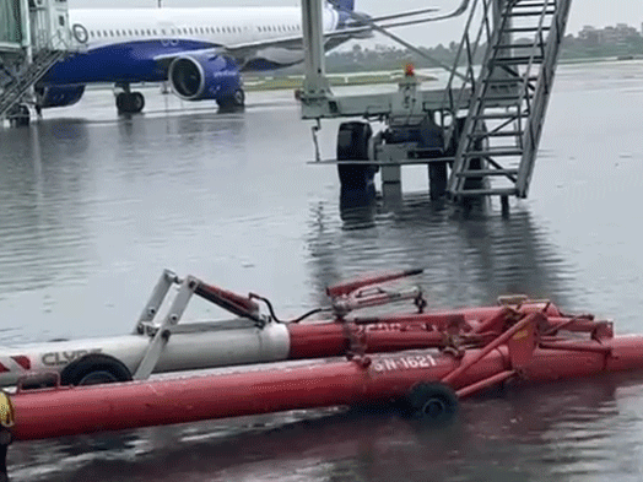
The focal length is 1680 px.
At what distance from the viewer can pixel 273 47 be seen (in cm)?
6192

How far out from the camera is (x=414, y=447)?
9.13 meters

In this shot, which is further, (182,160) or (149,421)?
(182,160)

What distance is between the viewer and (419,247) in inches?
689

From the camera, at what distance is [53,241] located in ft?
66.5

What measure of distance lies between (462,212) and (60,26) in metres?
34.1

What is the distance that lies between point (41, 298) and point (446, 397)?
21.3ft

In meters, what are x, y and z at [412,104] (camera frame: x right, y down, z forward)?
(1.28, -1.91, 23.44)

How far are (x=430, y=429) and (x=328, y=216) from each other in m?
12.1

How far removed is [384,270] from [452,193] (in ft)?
17.2

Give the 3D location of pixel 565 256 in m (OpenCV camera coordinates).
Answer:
(2.37, 0.16, 16.23)

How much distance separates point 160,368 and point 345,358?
122 centimetres

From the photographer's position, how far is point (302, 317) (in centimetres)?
1217

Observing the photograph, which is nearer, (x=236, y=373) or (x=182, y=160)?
(x=236, y=373)

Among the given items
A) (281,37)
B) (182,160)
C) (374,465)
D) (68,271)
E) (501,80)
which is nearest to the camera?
(374,465)

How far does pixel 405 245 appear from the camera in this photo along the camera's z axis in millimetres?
17684

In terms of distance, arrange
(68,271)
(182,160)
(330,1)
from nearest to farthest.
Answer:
(68,271) → (330,1) → (182,160)

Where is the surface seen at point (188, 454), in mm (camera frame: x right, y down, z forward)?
(-740, 1187, 9360)

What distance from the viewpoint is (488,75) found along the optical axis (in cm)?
2222

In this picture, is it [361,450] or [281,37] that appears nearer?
[361,450]

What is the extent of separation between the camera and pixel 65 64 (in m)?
58.6

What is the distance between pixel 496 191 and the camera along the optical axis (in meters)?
20.5

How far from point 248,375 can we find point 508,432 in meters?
1.57
